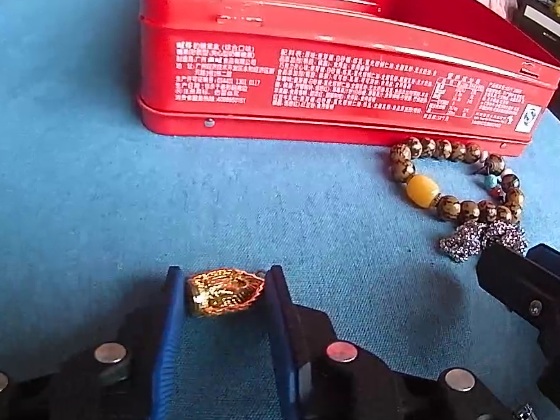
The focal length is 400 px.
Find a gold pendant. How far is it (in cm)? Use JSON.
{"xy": [215, 291], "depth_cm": 11.7}
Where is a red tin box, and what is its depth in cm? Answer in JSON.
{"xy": [268, 39], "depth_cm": 15.4}
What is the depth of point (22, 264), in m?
0.124
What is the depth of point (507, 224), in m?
0.148
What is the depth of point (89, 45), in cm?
25.5
